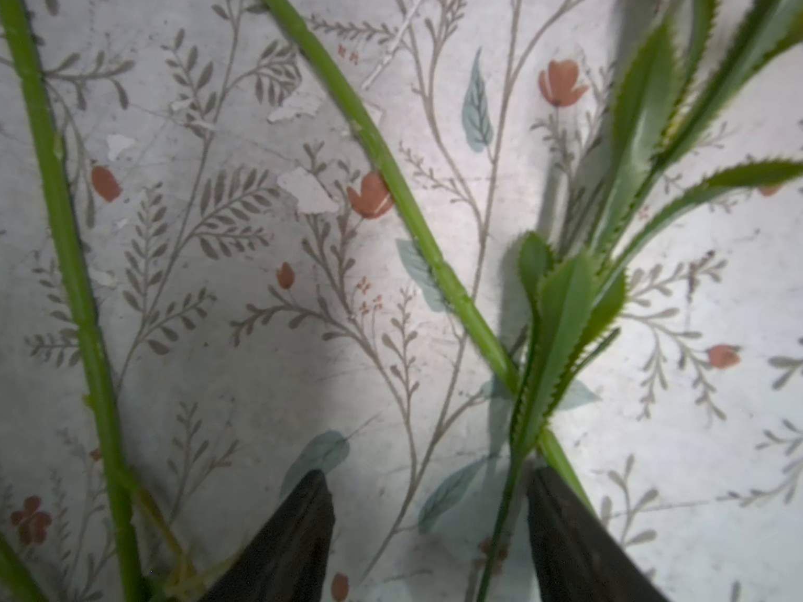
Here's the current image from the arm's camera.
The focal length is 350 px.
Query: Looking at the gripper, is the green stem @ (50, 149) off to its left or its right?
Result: Left
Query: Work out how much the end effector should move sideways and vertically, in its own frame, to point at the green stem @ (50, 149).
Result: Left by 105 millimeters / up by 76 millimeters
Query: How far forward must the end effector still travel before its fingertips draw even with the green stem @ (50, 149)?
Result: 42 millimeters
